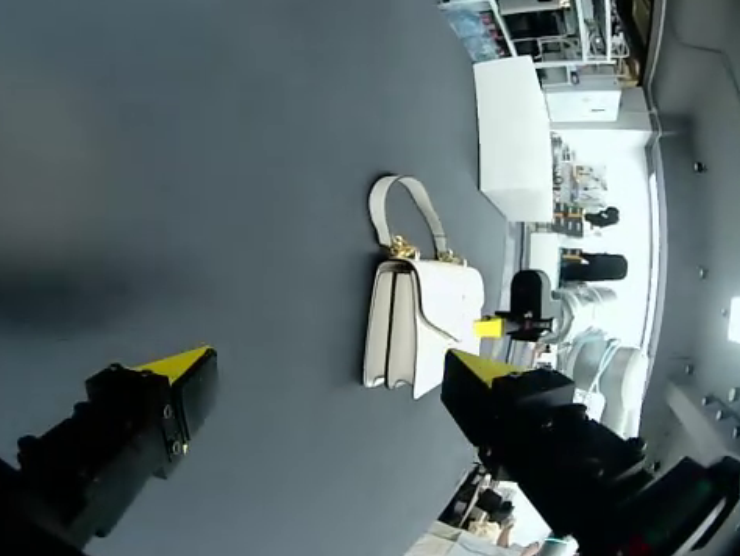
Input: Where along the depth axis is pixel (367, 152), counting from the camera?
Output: ~307 mm.
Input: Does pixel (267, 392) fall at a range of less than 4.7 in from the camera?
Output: No.
